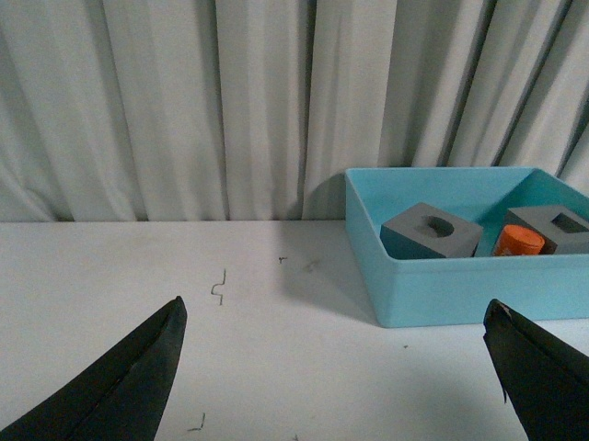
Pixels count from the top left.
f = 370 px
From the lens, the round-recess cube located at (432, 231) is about 46.0 cm away.
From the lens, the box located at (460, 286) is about 38.3 cm away.
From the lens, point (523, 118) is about 55.0 cm away.
